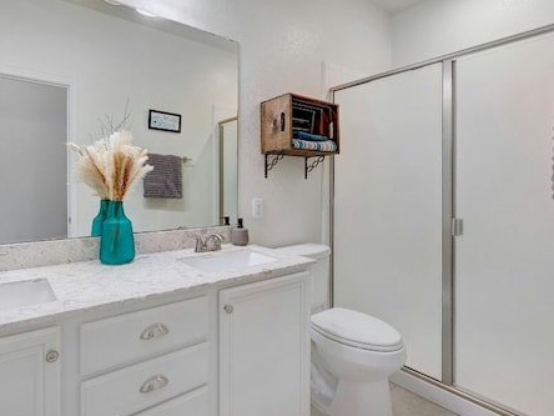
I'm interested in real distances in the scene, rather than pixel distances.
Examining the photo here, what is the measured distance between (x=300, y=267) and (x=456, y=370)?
1.16 m

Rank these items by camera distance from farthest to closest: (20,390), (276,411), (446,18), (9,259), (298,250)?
(446,18) > (298,250) > (276,411) > (9,259) > (20,390)

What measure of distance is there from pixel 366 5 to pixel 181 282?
255 centimetres

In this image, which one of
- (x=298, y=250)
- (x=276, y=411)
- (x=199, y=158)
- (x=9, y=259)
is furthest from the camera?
(x=298, y=250)

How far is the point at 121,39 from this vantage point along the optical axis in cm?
140

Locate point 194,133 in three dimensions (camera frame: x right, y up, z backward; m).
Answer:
(-0.44, 0.39, -1.67)

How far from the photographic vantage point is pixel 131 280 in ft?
3.53

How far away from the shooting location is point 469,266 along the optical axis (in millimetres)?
1911

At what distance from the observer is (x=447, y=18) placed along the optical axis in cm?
257

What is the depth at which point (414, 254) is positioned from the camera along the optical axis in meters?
2.09

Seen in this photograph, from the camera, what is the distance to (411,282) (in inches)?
83.5

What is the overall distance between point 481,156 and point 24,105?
2.12 metres

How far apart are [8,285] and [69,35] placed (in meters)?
1.00

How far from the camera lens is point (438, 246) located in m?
2.00

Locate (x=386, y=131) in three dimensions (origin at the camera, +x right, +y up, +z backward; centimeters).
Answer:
(67, 49, -219)

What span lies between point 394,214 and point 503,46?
100 cm

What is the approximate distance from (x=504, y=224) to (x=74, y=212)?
2006 mm

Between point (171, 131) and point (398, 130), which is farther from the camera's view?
point (398, 130)

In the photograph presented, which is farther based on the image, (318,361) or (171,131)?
(318,361)

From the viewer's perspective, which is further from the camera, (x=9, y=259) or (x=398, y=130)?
(x=398, y=130)

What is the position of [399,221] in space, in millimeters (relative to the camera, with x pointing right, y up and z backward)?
(723, -74, -2149)

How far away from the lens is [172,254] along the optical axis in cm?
151

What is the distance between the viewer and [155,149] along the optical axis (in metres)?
1.53
